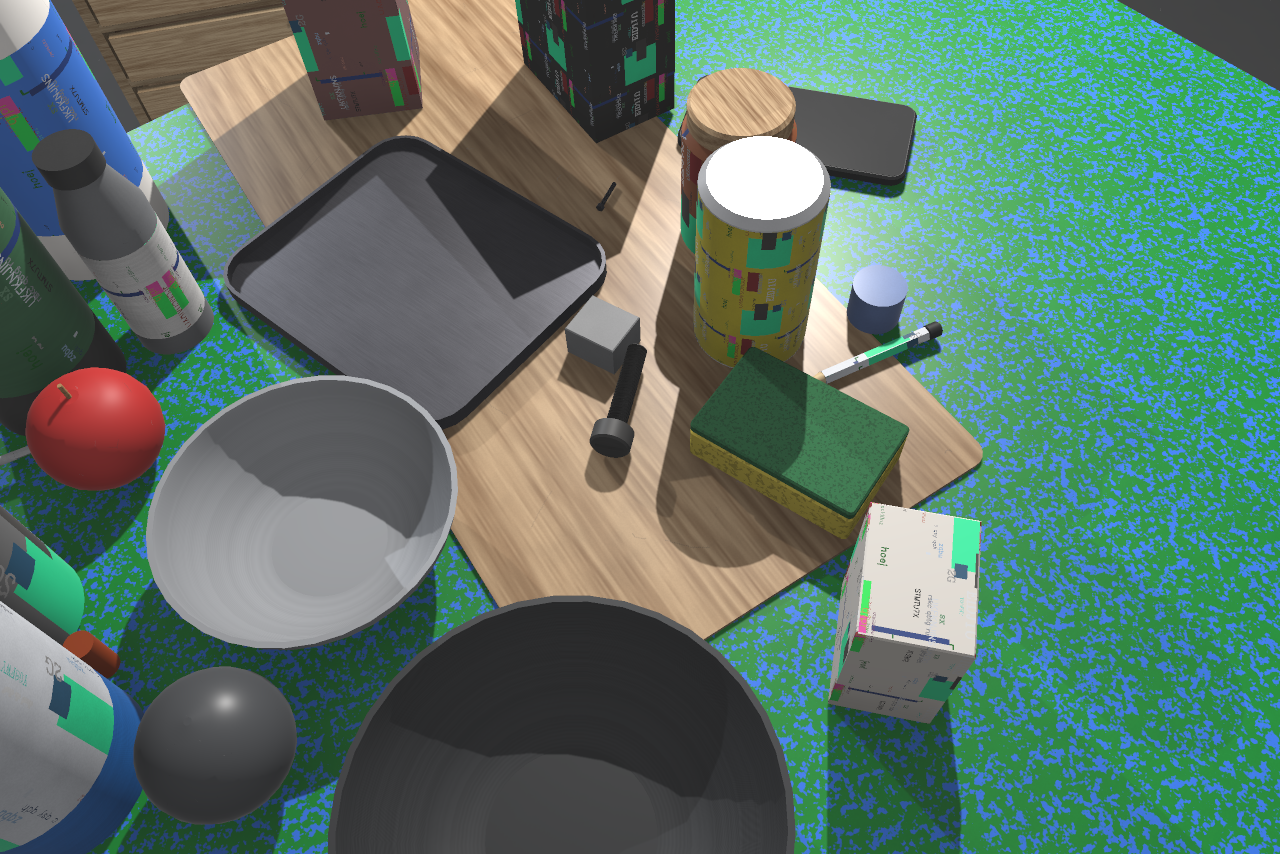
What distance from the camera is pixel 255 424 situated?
1.783 ft

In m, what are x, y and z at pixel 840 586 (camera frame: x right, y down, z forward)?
(0.102, 0.081, 0.524)

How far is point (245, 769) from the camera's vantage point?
430 millimetres

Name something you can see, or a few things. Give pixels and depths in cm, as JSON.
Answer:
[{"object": "ball", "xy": [215, 745], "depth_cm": 42.5}, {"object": "sponge", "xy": [798, 441], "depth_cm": 53.3}]

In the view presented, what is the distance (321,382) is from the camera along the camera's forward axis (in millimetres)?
541

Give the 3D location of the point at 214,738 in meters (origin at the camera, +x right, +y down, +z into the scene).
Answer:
(-0.176, 0.129, 0.426)

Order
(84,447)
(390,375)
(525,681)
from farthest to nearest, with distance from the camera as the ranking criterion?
(390,375) > (84,447) > (525,681)

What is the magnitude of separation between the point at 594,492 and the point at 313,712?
0.177m

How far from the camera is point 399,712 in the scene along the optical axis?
45.1 centimetres

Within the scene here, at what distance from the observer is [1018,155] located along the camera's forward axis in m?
0.688

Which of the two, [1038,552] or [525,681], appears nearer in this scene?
[525,681]

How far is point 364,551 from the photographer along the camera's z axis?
0.537 m

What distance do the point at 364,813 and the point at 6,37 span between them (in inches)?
16.66

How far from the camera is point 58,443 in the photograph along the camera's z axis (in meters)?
0.519

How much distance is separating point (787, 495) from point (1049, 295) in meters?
0.225

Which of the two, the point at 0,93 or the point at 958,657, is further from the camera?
the point at 0,93

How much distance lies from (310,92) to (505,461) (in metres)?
0.350

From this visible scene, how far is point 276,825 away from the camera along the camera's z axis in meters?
0.468
